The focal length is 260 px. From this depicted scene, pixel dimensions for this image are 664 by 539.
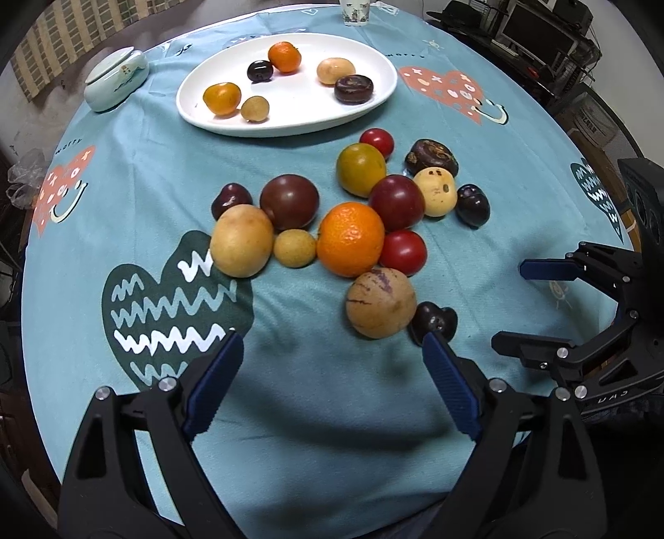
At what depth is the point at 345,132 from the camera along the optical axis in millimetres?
218

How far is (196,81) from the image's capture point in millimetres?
224

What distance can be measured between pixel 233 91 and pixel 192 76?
10.0 centimetres

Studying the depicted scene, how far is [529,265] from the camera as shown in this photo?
16.6 cm

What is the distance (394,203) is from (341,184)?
5.0 centimetres

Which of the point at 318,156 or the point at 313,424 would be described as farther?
the point at 318,156

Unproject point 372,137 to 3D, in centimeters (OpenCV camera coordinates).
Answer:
(3.3, -10.4, 19.1)

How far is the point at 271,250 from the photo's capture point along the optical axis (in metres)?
0.160

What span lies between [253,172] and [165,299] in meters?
0.123

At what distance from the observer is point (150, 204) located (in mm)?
181

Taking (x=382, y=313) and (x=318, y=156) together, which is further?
(x=318, y=156)

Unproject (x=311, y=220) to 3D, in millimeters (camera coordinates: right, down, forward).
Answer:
(-13, -29, 170)

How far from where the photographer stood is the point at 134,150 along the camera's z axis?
0.205 metres

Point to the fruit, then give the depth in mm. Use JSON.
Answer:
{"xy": [351, 238], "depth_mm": 140}

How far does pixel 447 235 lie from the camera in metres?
0.187

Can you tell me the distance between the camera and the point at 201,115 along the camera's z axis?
0.702ft

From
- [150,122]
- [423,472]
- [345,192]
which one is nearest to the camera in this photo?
[423,472]

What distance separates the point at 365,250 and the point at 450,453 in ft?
0.505
